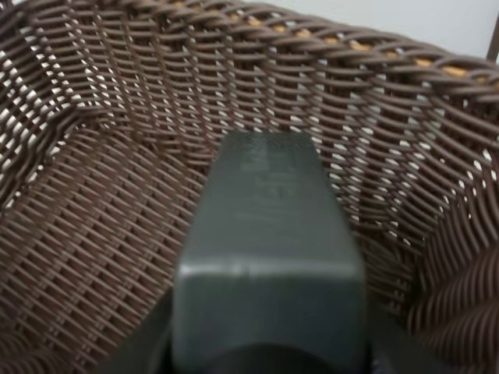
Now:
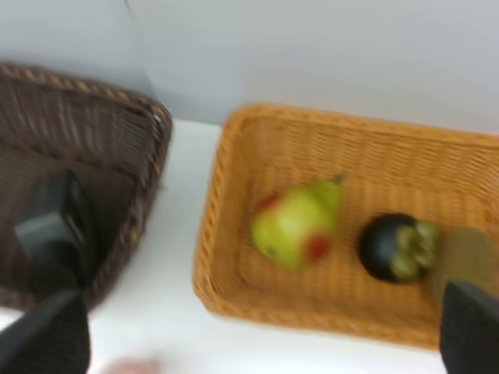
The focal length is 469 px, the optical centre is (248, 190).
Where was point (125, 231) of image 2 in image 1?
out of view
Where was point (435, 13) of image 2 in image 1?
out of view
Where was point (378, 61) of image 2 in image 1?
out of view
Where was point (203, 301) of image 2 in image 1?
out of view
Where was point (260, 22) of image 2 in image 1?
out of view
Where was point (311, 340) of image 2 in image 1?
out of view
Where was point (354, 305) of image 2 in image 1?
out of view
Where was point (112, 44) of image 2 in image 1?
out of view
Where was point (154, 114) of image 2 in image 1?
out of view
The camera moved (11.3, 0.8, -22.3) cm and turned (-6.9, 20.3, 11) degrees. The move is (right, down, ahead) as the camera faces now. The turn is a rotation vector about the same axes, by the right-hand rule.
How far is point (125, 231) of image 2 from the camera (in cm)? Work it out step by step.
Same point in image 1: out of view, so can't triangulate
Estimated depth ≈ 35.6 cm
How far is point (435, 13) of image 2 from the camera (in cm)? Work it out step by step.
Same point in image 1: out of view, so can't triangulate
Estimated depth ≈ 32.4 cm
